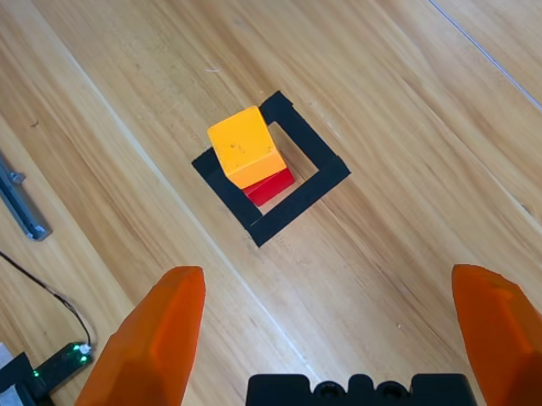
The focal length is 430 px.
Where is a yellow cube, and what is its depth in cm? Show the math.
Pixel: (249, 156)
Edges: (230, 117), (260, 181)
Apparent size = sqrt((260 - 230)**2 + (181 - 117)**2) = 71 px
Physical size ~ 5.0 cm
Depth = focal length * physical size / apparent size = 430 * 5.0 / 71 = 30.3 cm
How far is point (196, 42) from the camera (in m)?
0.405
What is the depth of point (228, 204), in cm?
38.2
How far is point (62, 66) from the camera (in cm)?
42.0
